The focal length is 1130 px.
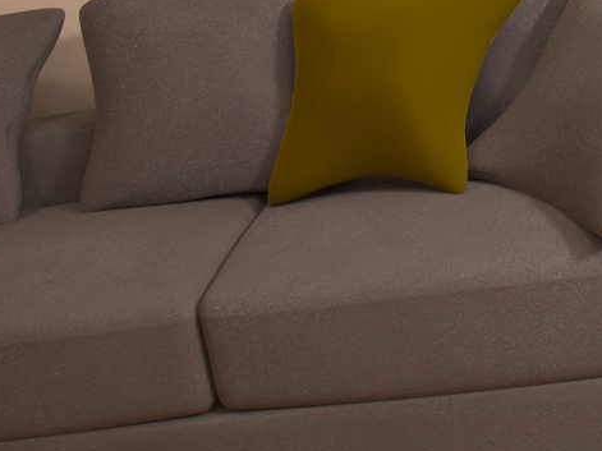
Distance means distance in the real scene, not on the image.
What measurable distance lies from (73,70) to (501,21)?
5.38 feet

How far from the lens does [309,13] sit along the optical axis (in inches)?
107

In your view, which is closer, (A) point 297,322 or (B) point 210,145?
(A) point 297,322

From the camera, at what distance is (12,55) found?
3.20 metres

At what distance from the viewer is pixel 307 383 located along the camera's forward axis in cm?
221

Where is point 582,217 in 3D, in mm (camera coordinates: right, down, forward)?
(531, -15, 2134)

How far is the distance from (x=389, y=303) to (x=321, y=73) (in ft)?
2.32

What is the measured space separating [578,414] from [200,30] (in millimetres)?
1365

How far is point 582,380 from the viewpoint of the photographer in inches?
84.0

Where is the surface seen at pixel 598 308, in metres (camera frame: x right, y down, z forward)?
(0.54, 0.15, 2.07)

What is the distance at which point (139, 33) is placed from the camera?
9.61 feet

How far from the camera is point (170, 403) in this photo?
2.28 m

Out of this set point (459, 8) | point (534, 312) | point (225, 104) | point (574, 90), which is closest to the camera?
point (534, 312)

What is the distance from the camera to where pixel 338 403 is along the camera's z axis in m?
2.23

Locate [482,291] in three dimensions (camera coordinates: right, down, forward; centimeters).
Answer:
(33, 12, 209)

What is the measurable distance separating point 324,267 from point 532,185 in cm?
47

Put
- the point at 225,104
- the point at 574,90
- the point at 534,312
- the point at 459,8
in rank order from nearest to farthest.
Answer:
the point at 534,312, the point at 574,90, the point at 459,8, the point at 225,104

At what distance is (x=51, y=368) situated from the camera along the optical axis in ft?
7.51

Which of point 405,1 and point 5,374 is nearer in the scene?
point 5,374

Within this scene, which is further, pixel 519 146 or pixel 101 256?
pixel 101 256

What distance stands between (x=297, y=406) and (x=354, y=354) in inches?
7.0

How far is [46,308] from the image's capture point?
2317 millimetres

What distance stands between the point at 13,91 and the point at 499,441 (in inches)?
68.0
